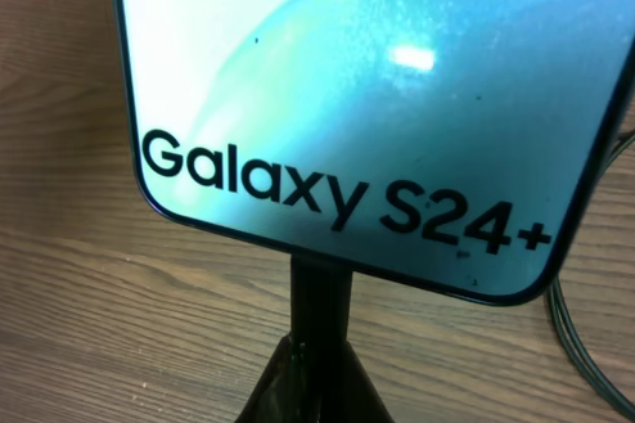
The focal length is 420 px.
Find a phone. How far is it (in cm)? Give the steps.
Location: (377, 113)
Endpoints: (133, 140), (612, 140)
Apparent span = 612 - 133 = 479 px
Actual span ≈ 7.2 cm
Depth = focal length * actual span / apparent span = 420 * 7.2 / 479 = 6.3 cm
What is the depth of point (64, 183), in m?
0.32
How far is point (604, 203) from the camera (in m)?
0.28
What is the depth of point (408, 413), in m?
0.27
